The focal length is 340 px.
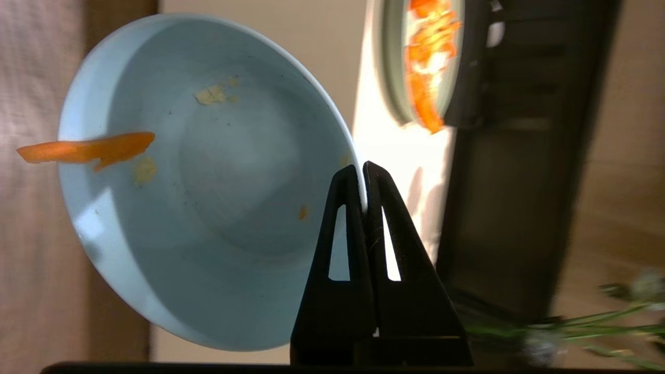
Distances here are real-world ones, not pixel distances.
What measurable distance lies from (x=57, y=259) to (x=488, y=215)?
2.254 feet

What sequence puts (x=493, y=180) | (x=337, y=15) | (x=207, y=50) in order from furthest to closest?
(x=493, y=180) > (x=337, y=15) > (x=207, y=50)

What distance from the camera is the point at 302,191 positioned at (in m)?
0.17

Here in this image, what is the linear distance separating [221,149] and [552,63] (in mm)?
561

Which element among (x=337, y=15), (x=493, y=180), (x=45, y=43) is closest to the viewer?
(x=337, y=15)

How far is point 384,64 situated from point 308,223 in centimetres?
19.6

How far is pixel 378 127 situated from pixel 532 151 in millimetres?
358

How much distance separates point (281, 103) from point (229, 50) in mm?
32

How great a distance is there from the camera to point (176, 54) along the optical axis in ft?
0.44

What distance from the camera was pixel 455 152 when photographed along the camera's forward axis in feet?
2.00

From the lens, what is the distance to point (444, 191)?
61.6cm

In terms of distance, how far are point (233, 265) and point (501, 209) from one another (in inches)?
21.72

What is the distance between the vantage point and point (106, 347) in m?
0.55

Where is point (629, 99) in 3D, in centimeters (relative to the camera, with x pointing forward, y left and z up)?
(52.9, -46.9, 14.3)

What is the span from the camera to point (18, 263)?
1.434 feet

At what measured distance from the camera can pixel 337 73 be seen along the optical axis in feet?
0.97

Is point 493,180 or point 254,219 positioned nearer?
point 254,219

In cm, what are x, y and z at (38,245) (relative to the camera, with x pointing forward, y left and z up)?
(45.2, 39.7, -7.5)

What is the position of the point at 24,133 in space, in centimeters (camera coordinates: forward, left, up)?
(42.8, 39.4, 7.3)

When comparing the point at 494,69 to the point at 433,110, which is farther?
the point at 494,69

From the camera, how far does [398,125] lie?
1.281 ft

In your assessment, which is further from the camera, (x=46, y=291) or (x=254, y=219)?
(x=46, y=291)

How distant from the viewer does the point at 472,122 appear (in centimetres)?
58.8
